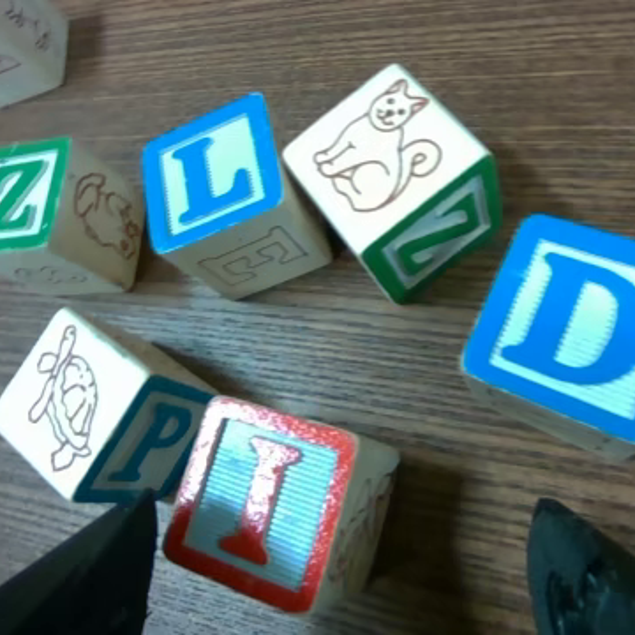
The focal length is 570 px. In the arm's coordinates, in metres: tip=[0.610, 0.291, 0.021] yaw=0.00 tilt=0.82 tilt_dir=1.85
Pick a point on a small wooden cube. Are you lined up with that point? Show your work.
Small wooden cube: at (283, 500)
Where the gripper would land if it went straight down: (341, 525)
Offset right in the image: about -0.009 m
Offset up in the image: about 0.004 m
Image right, in the arm's axes = (cos(yaw), sin(yaw)) = (cos(0.00), sin(0.00)) = (1.000, 0.000)
Image up, in the arm's axes = (-sin(yaw), cos(yaw)) = (0.000, 1.000)
Move = offset right * image right + offset up * image up = -0.009 * (1.000, 0.000) + 0.004 * (0.000, 1.000) = (-0.009, 0.004) m
New position = tip + move = (0.610, 0.291) + (-0.009, 0.004) = (0.601, 0.295) m
Length of the move = sqrt((-0.009)^2 + 0.004^2) = 0.010 m
Lined up (within 0.02 m)? 0.010 < 0.02, so yes
